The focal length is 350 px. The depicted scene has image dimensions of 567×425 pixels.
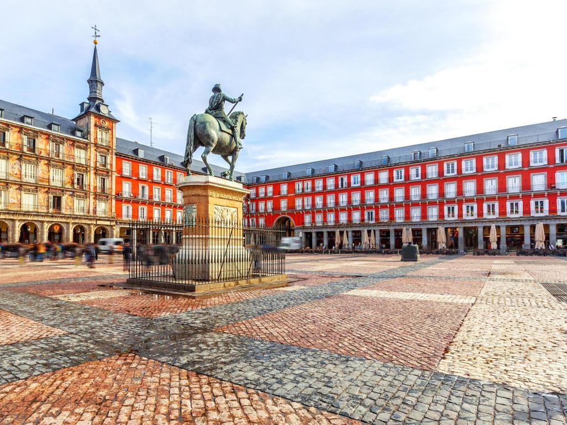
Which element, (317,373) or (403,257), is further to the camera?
(403,257)

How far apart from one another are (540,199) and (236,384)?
43.9m

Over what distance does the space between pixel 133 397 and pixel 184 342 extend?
5.24 ft

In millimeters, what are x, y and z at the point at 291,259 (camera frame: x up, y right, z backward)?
(-3713, 573, -27749)

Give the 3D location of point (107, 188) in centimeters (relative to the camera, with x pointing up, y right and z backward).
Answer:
(283, -2088, -4080)

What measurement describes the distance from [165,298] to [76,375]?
179 inches

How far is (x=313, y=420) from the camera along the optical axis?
2677 mm

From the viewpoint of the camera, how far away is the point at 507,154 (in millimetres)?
39506

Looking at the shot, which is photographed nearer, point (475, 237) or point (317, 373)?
point (317, 373)

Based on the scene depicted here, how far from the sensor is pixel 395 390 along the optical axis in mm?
3212

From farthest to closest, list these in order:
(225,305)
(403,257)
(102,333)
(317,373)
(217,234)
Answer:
1. (403,257)
2. (217,234)
3. (225,305)
4. (102,333)
5. (317,373)

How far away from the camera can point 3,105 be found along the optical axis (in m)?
35.0

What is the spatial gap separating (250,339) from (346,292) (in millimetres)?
4863

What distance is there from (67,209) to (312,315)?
38.8m

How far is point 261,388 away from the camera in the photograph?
321 cm

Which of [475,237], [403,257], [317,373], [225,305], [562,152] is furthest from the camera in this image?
[475,237]

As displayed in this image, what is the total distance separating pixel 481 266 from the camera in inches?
777

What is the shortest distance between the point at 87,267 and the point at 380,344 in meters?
17.0

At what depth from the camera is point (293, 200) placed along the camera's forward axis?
55.0 m

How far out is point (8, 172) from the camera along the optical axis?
108 ft

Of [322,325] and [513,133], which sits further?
[513,133]

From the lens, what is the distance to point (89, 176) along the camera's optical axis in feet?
128

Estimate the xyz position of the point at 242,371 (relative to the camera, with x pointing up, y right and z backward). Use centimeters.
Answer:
(-163, -43, -359)
